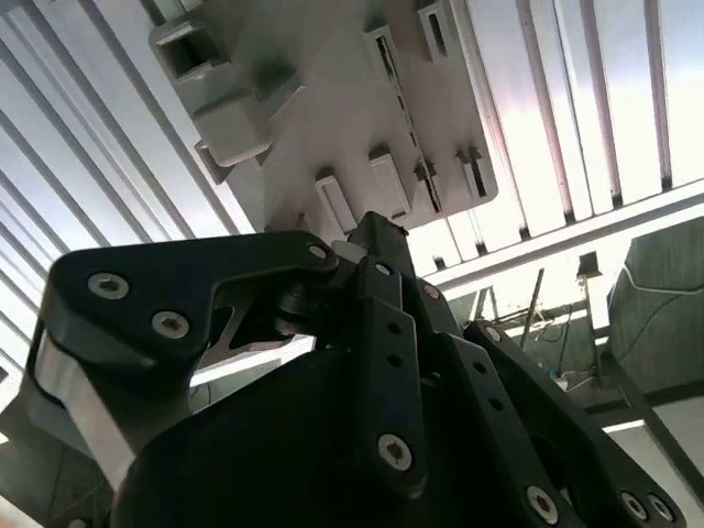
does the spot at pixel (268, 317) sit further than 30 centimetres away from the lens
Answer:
no
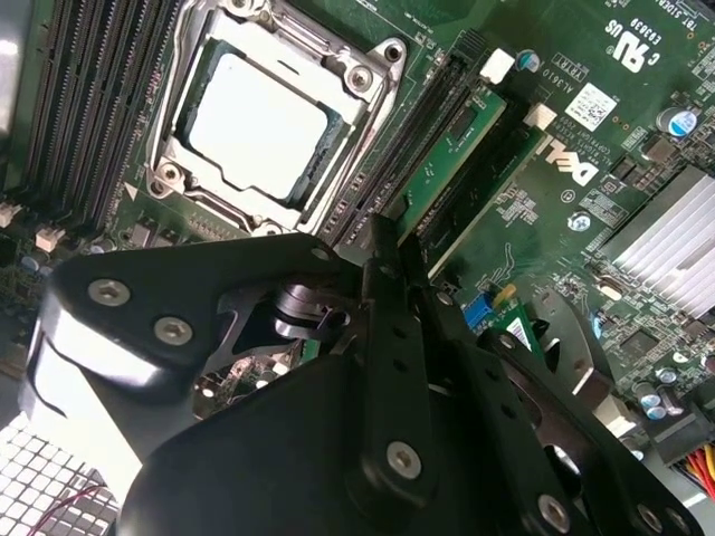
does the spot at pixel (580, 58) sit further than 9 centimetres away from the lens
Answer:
yes
